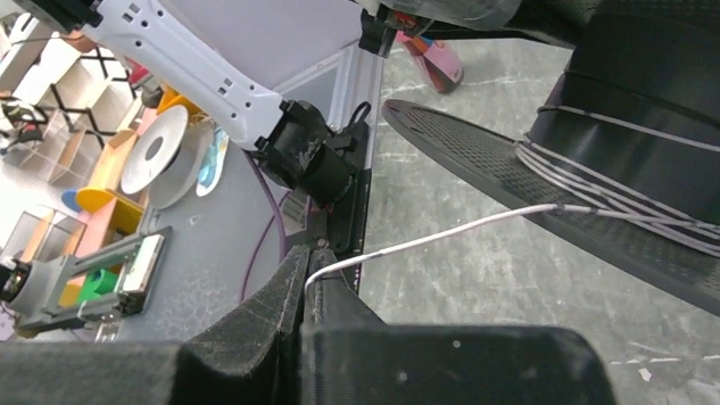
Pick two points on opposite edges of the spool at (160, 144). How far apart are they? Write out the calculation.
Real size ~ 19.8 cm
Edge pixels: (122, 191), (187, 111)
Size in pixels = sqrt((187 - 122)**2 + (191 - 111)**2) = 103 px
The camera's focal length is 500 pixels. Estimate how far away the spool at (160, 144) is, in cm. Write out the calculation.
Depth = focal length * real size / size in pixels = 500 * 19.8 / 103 = 96.1 cm
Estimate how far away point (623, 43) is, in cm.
17.0
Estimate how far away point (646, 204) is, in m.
0.16
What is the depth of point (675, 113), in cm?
16.2
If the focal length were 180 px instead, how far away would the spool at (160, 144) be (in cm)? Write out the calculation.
Depth = focal length * real size / size in pixels = 180 * 19.8 / 103 = 34.6 cm
